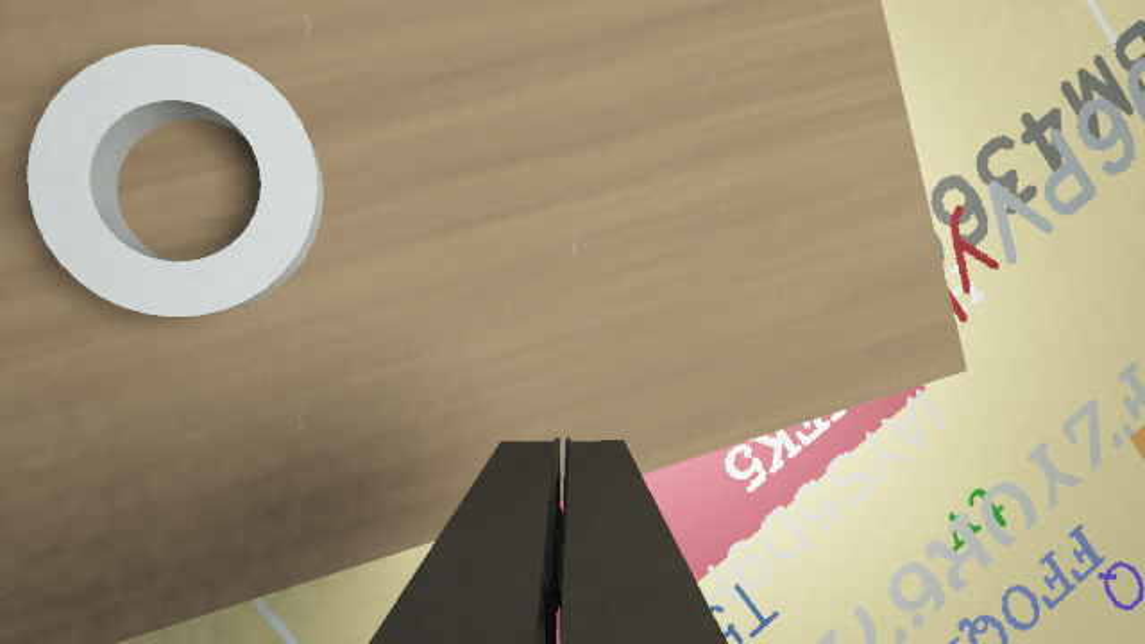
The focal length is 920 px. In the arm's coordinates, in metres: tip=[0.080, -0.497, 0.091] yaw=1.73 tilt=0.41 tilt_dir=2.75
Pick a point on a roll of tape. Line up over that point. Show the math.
Roll of tape: pixel (101, 145)
Going straight down, the gripper lands at: (502, 419)
Error right in the image ~ -0.082 m
Error up in the image ~ 0.059 m
Image right, in the arm's axes = (cos(yaw), sin(yaw)) = (cos(1.73), sin(1.73)) = (-0.159, 0.987)
Image up, in the arm's axes = (-sin(yaw), cos(yaw)) = (-0.987, -0.159)
Move = error right * image right + error up * image up = -0.082 * (-0.159, 0.987) + 0.059 * (-0.987, -0.159) = (-0.045, -0.090) m
Target = tip + move = (0.080, -0.497) + (-0.045, -0.090) = (0.035, -0.587) m
Distance to move = sqrt((-0.045)**2 + (-0.090)**2) = 0.101 m
Lined up before the move (within 0.02 m)? 0.101 >= 0.02, so no
